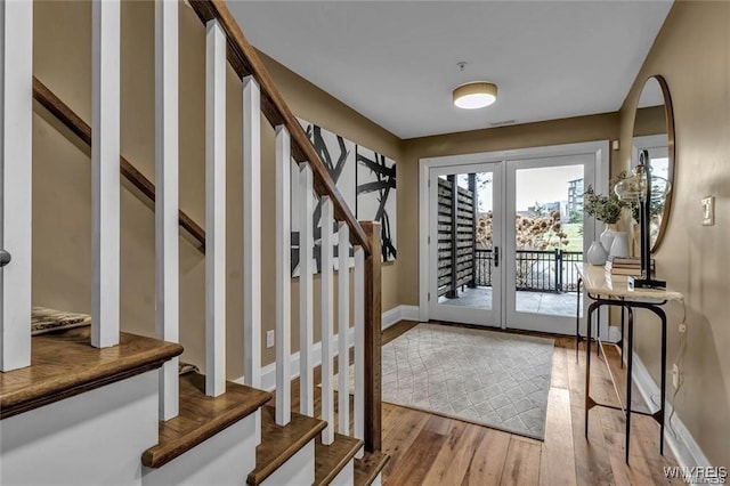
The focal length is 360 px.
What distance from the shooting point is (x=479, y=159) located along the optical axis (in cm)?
437

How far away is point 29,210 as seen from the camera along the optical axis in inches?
23.1

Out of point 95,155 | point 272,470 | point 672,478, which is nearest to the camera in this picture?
point 95,155

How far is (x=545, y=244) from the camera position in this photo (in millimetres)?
4074

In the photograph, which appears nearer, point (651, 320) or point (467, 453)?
point (467, 453)

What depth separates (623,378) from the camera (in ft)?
9.46

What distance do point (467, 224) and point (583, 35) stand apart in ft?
8.01

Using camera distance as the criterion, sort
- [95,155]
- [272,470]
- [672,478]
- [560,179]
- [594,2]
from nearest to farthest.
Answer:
[95,155] → [272,470] → [672,478] → [594,2] → [560,179]

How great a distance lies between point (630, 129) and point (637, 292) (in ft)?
6.71

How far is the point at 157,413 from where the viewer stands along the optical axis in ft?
2.37

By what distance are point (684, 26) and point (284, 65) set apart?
2.49 m

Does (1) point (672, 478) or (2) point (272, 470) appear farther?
(1) point (672, 478)

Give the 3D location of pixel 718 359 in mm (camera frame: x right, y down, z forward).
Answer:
(1491, 494, 1527)

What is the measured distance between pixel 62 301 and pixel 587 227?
437 cm

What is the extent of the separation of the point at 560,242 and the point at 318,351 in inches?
113

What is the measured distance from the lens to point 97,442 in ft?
1.97

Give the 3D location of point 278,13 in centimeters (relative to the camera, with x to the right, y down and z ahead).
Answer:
(-51, -136, 214)

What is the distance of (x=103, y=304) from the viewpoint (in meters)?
0.66

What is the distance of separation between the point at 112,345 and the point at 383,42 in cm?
243

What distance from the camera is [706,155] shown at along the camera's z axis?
1.65m

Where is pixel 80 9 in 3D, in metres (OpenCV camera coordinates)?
(-1.26, -1.03, 1.60)

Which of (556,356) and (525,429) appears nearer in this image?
(525,429)

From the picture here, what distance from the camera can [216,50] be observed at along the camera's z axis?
2.94ft
